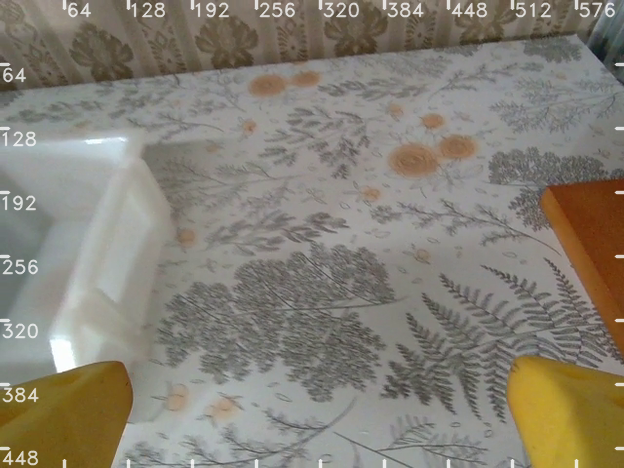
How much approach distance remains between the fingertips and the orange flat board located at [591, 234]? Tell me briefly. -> Something like 152mm.
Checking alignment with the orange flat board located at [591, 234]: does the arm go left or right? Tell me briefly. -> From what I can see, right.
